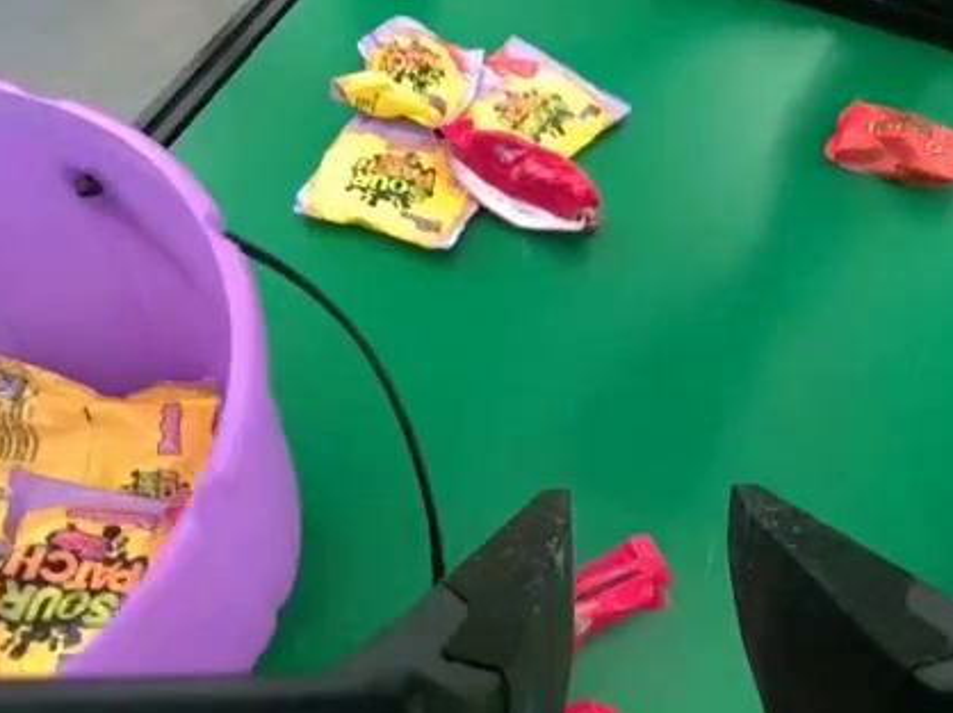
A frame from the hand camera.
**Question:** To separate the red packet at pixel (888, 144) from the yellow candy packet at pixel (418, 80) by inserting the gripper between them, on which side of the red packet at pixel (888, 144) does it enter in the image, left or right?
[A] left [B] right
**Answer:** A

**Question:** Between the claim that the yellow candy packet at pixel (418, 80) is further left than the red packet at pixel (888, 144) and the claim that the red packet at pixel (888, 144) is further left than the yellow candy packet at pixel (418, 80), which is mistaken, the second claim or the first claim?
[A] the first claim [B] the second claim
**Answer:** B

